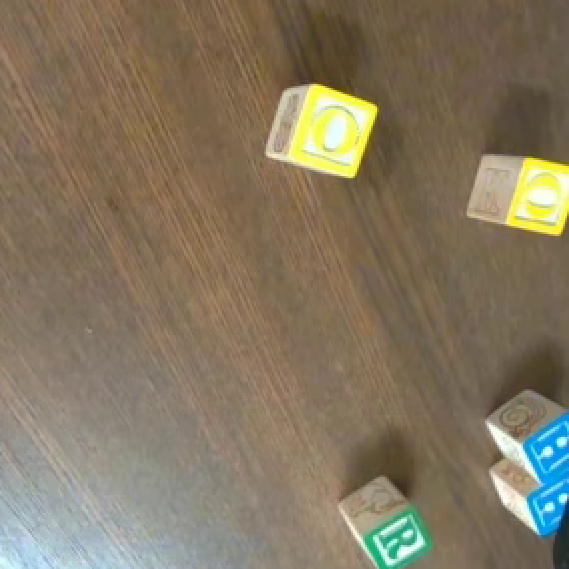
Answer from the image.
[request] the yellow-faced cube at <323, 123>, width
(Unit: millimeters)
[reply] 38 mm.
